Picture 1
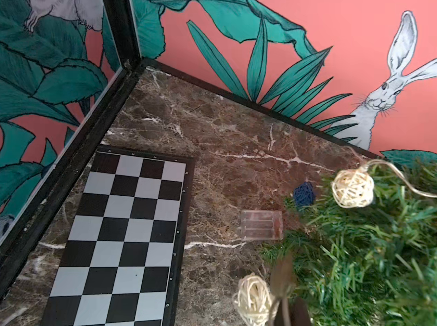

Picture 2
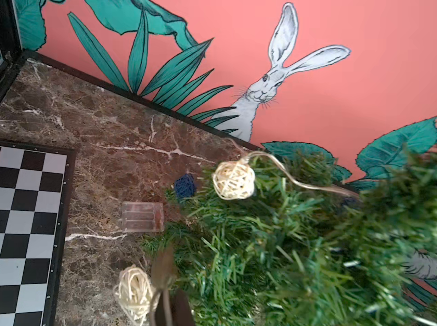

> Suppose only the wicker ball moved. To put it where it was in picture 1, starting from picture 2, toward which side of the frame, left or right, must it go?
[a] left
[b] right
b
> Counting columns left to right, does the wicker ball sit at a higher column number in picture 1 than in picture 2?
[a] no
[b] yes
b
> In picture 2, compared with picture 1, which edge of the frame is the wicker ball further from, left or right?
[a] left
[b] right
b
